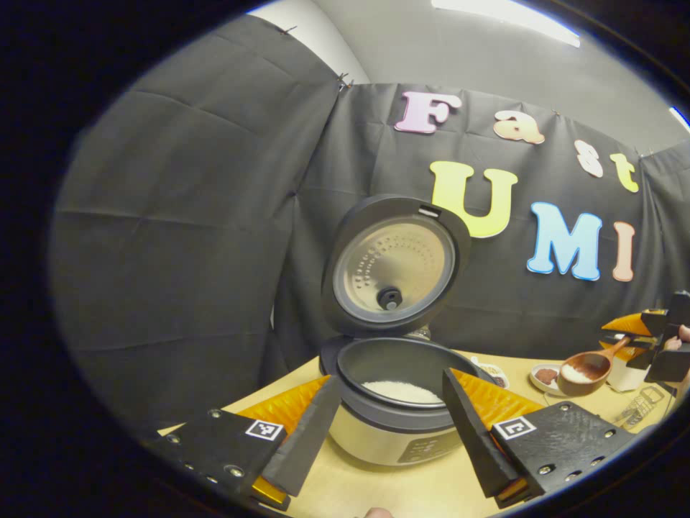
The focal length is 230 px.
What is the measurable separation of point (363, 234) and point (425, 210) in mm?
99

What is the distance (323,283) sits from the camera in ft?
1.086

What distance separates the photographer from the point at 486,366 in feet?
1.748

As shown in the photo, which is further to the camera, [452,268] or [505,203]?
[505,203]

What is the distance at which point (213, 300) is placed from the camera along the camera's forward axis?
63.5 cm

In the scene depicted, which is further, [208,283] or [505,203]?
[505,203]

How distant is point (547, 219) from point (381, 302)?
2.696ft

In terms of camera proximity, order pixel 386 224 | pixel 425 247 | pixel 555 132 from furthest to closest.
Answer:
pixel 555 132, pixel 425 247, pixel 386 224

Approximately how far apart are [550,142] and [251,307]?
151.8 centimetres

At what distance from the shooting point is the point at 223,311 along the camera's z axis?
0.663 meters

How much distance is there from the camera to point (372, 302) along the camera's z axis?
0.392 meters

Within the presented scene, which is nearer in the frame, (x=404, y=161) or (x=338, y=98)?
(x=404, y=161)

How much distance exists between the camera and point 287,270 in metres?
0.913

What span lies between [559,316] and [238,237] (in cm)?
126.6

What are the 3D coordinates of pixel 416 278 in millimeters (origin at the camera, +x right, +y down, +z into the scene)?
(128, 41, 398)

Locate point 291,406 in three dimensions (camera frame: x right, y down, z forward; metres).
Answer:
(-0.033, 0.086, 0.095)

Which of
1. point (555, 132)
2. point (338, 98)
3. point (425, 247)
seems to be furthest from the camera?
point (338, 98)

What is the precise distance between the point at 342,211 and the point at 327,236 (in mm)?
124

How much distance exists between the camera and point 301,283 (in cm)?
90.4

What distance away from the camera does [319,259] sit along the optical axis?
90.0cm

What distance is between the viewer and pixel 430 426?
0.506ft

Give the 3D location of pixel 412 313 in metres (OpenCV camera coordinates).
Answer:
(0.127, 0.120, 0.418)

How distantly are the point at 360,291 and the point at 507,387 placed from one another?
1.668ft
